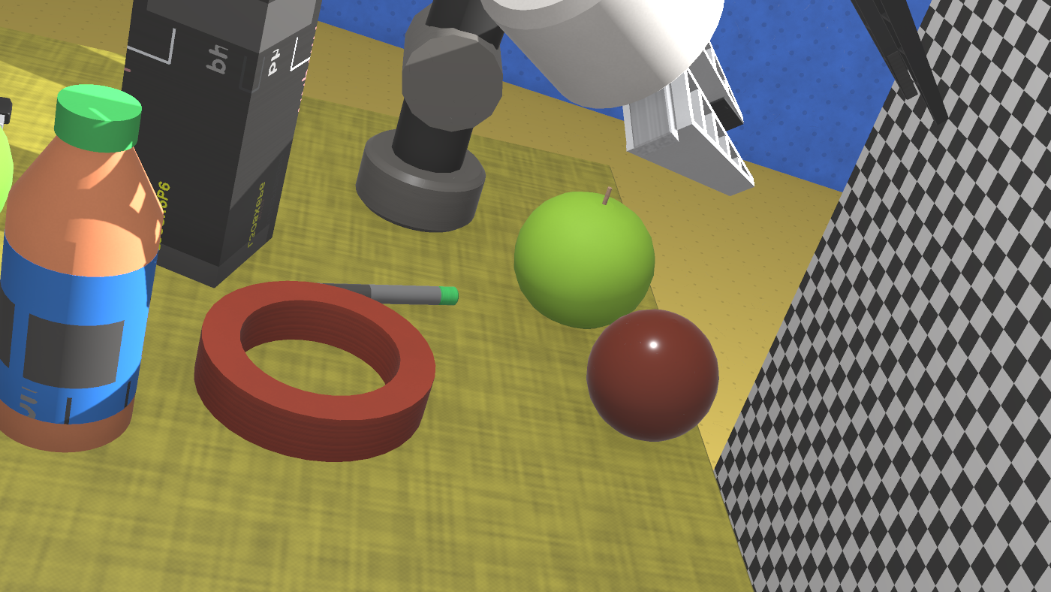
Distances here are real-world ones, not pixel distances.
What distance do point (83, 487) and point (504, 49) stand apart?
255.9cm

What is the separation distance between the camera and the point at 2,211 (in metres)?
0.646

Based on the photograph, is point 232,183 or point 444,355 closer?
point 232,183

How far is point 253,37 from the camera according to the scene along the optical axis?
1.883 ft

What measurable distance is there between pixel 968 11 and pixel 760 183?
2087 millimetres

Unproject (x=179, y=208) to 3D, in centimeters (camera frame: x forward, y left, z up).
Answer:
(62.5, 17.5, 4.4)

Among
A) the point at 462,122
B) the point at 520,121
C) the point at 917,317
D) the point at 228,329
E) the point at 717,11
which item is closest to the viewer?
the point at 717,11

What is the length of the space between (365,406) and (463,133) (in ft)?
0.802

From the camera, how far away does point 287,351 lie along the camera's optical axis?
61.4 cm

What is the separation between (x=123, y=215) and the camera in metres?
0.467

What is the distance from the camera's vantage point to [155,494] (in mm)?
504

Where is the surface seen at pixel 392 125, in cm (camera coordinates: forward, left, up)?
(87.8, 9.4, 12.0)

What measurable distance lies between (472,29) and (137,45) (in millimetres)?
195

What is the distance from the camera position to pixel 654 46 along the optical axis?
0.386 m

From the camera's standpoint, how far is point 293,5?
0.596 m

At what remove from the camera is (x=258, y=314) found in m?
0.597

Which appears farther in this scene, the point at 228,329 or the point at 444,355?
the point at 444,355
